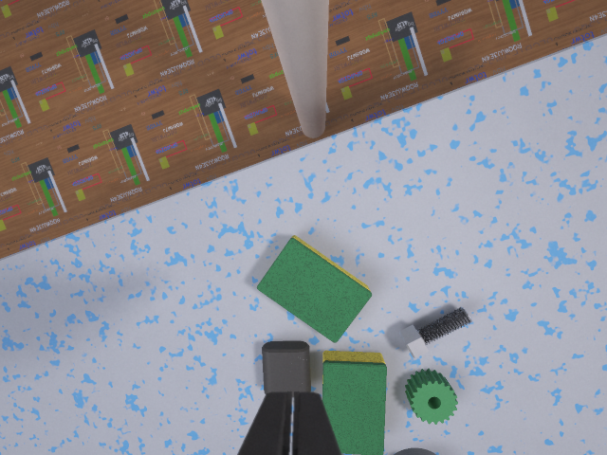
- distance from the gear at 428,389 to the sponge at 315,289 (cm): 14
- the gear at 428,389 observed depth (cm): 28
- camera-to-bolt at 433,331 distance (cm): 27
